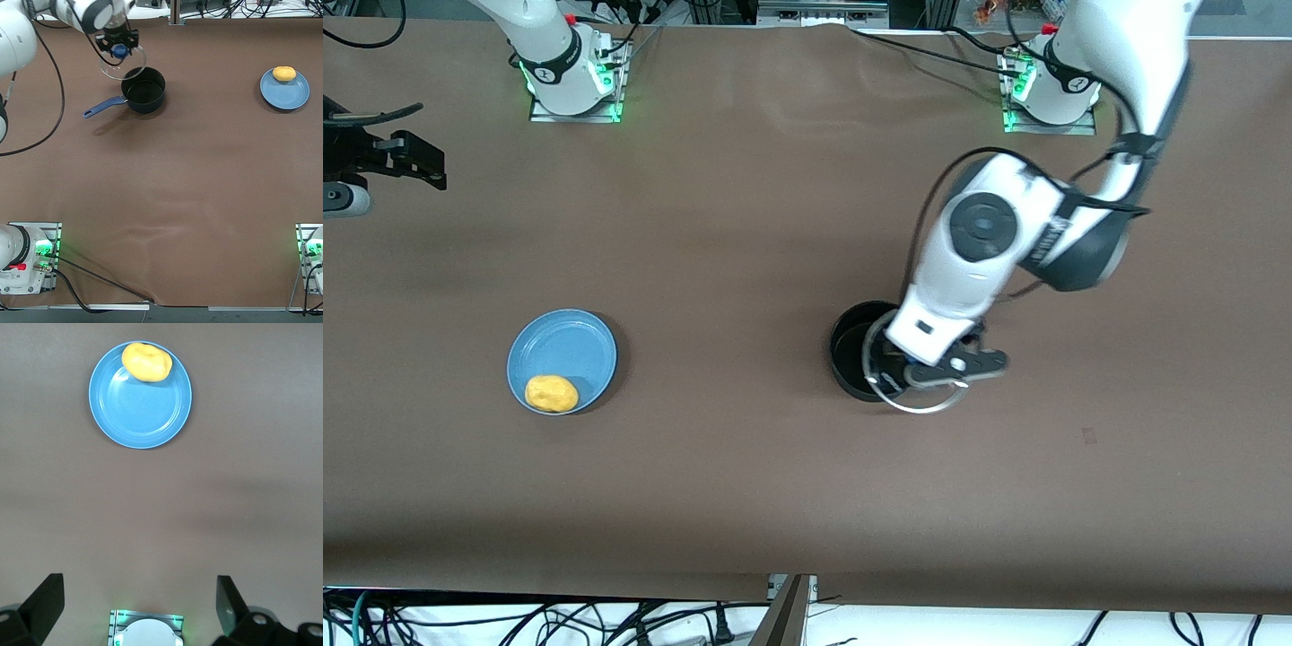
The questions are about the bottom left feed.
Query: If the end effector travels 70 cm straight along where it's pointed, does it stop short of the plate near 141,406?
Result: No
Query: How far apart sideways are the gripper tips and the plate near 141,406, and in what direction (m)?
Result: 0.022 to the left
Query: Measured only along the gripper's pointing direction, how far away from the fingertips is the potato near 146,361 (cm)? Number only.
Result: 32.2
